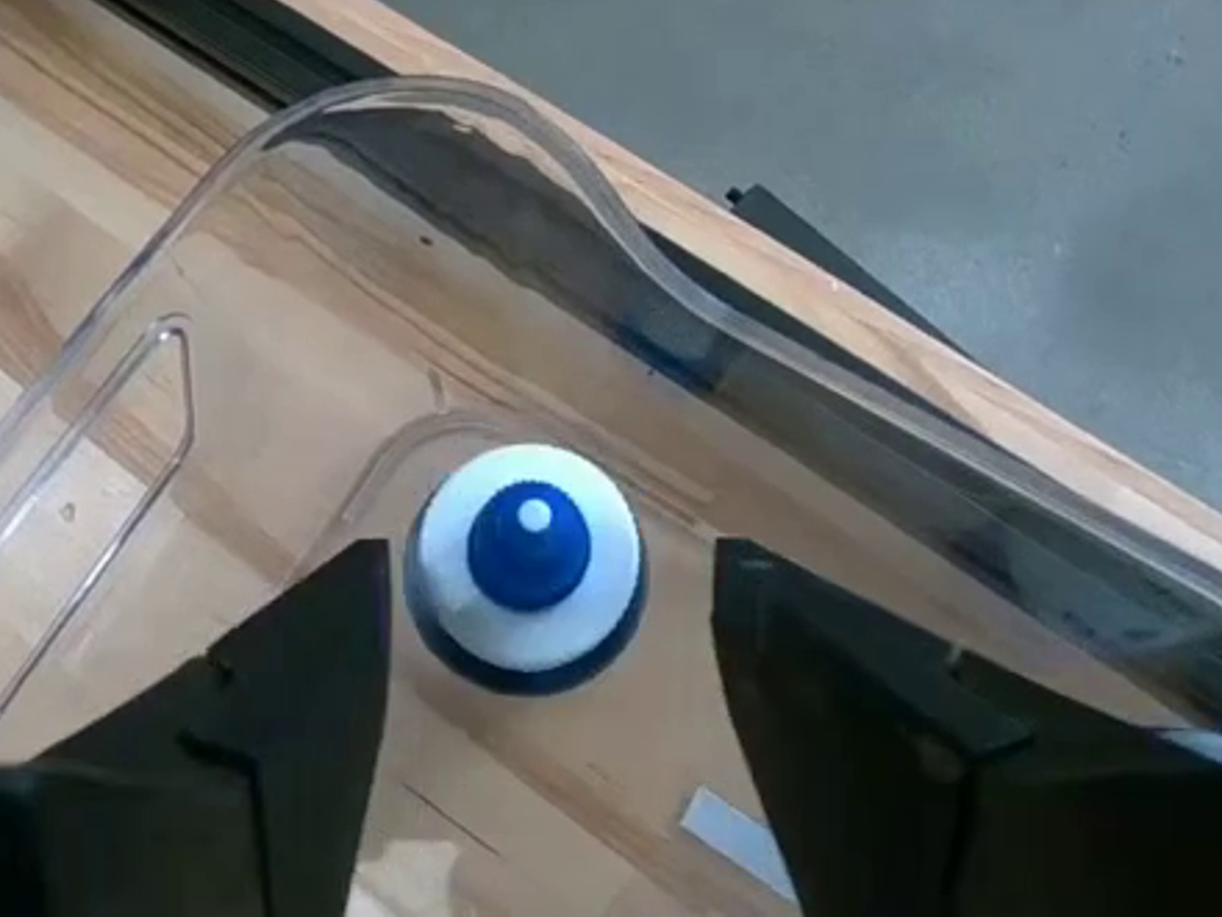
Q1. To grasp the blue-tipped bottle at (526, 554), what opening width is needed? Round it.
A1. about 0.03 m

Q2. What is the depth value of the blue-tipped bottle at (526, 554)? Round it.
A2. about 0.10 m

